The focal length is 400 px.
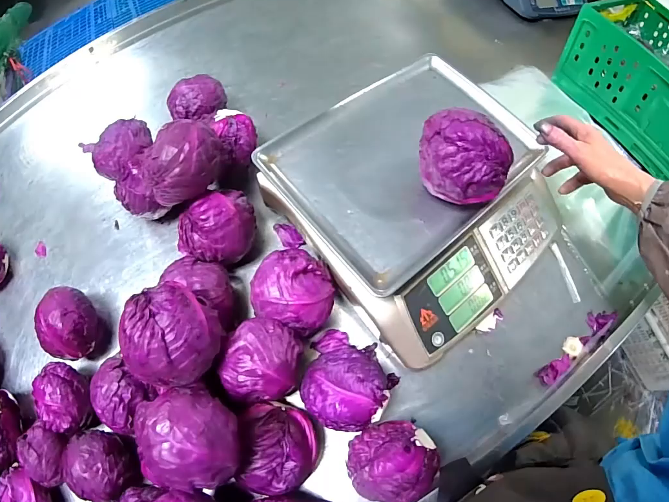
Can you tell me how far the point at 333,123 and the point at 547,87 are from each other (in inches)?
20.24

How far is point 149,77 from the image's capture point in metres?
0.706

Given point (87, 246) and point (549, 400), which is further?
point (87, 246)

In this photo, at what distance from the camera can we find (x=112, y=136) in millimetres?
535

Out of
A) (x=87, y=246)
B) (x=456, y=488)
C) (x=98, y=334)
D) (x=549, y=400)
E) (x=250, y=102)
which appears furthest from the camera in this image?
(x=250, y=102)

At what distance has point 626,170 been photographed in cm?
29.1

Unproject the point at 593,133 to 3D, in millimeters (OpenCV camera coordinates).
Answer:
(263, -126, 331)

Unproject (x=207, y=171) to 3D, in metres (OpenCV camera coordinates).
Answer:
(-0.155, -0.096, 0.458)

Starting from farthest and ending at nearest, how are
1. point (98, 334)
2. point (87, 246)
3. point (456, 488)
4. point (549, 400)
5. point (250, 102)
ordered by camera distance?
point (250, 102), point (87, 246), point (98, 334), point (549, 400), point (456, 488)

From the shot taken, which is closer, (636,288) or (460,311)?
(460,311)

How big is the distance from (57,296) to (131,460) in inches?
9.27

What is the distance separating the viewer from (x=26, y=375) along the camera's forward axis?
0.478m

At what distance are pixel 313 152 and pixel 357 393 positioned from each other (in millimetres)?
297

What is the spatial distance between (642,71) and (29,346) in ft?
3.855

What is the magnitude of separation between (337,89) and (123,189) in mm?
409

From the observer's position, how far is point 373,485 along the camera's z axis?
361 mm

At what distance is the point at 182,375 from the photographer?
34.7 cm

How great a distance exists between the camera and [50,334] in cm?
41.8

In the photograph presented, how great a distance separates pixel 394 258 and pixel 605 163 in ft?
0.815

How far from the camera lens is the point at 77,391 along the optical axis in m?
0.417

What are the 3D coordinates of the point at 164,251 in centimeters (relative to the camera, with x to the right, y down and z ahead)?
(-25.8, -0.2, 56.3)

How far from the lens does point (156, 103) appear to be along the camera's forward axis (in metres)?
0.667

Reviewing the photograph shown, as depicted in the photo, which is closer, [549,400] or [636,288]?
[549,400]
